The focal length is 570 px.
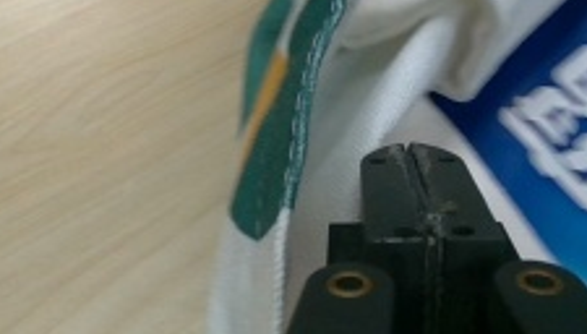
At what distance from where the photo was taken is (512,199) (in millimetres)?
144

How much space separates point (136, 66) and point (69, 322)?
0.338 feet

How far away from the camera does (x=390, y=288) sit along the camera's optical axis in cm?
6.9

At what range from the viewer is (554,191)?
14.1cm

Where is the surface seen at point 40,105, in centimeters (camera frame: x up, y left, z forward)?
(2.5, 9.9, 23.8)

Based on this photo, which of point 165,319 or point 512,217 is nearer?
point 512,217

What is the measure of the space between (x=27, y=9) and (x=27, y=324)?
0.450 ft

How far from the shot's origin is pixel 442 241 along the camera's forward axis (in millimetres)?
77

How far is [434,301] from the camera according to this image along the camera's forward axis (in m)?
0.078

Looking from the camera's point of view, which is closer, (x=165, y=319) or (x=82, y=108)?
(x=165, y=319)

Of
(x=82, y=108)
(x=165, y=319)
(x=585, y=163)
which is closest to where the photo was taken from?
(x=585, y=163)

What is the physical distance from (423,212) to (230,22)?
185 mm

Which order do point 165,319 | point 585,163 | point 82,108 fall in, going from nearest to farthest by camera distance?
point 585,163 → point 165,319 → point 82,108

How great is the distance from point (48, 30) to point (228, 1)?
0.077 metres

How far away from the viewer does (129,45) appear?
9.73 inches

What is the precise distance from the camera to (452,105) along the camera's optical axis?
155mm

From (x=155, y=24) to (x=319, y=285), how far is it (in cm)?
20.5

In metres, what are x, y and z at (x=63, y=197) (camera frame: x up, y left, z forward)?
(-0.011, 0.084, 0.221)

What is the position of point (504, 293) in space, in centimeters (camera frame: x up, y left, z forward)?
(-1.5, -2.5, 6.6)

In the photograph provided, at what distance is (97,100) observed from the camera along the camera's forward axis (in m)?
0.237

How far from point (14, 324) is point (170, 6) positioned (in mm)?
140

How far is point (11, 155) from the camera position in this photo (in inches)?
9.03

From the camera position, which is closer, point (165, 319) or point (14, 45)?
point (165, 319)
